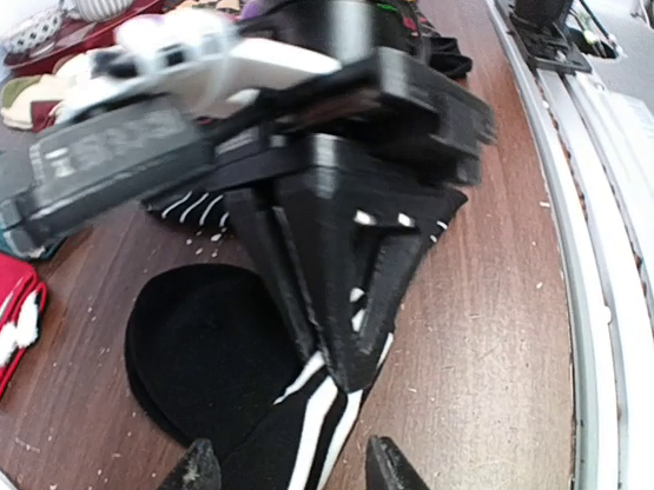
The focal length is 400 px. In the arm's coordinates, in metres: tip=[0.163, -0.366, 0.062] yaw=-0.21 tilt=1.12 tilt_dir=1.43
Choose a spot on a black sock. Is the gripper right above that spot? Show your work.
Black sock: pixel (200, 348)
Going straight down, the gripper lands at: (305, 470)
Error right in the image ≈ -0.047 m
Error up in the image ≈ 0.053 m
Image right, in the arm's axes = (cos(yaw), sin(yaw)) = (cos(-0.21), sin(-0.21)) = (0.978, -0.208)
Image up, in the arm's axes = (-sin(yaw), cos(yaw)) = (0.208, 0.978)
Move = error right × image right + error up × image up = -0.047 × (0.978, -0.208) + 0.053 × (0.208, 0.978) = (-0.035, 0.062) m
Target = tip + move = (0.163, -0.366) + (-0.035, 0.062) = (0.128, -0.304) m
Length of the move = √((-0.035)² + 0.062²) = 0.071 m
Lined up (within 0.02 m)? 0.071 ≥ 0.02, so no
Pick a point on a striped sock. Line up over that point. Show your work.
Striped sock: pixel (189, 209)
Going straight down, the gripper lands at: (305, 470)
Error right in the image ≈ -0.065 m
Error up in the image ≈ 0.137 m
Image right, in the arm's axes = (cos(yaw), sin(yaw)) = (cos(-0.21), sin(-0.21)) = (0.978, -0.208)
Image up, in the arm's axes = (-sin(yaw), cos(yaw)) = (0.208, 0.978)
Move = error right × image right + error up × image up = -0.065 × (0.978, -0.208) + 0.137 × (0.208, 0.978) = (-0.035, 0.148) m
Target = tip + move = (0.163, -0.366) + (-0.035, 0.148) = (0.128, -0.218) m
Length of the move = √((-0.035)² + 0.148²) = 0.152 m
Lined up already (within 0.02 m)? 0.152 ≥ 0.02, so no
